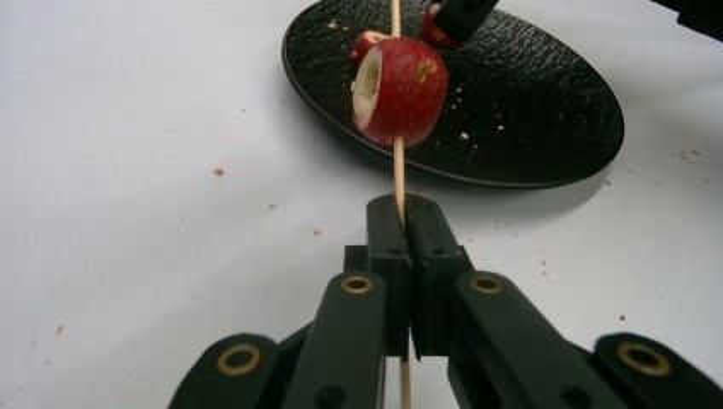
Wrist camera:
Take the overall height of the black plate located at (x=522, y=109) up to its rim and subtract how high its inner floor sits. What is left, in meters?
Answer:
0.014
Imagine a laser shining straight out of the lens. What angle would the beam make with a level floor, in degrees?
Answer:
50
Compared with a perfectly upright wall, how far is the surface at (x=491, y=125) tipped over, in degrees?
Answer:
87
